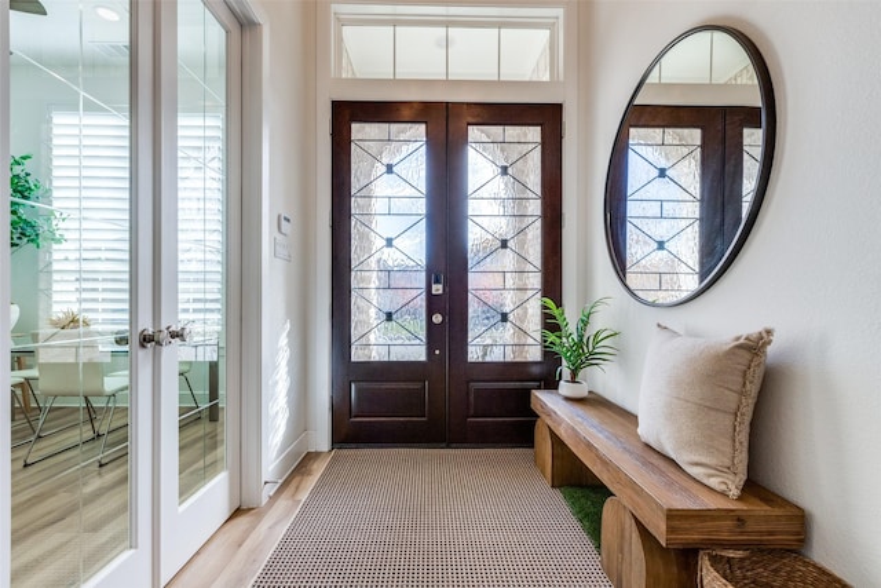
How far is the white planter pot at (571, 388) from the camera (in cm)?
227.0
